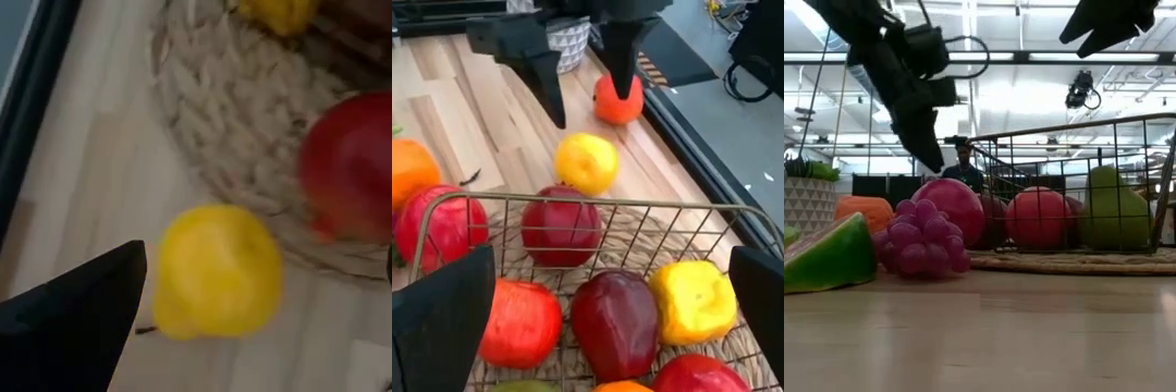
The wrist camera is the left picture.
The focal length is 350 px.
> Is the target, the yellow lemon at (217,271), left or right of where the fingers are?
Left
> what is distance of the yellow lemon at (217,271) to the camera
17.5 cm
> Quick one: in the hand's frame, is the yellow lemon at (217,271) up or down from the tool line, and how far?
Down 3.8 cm
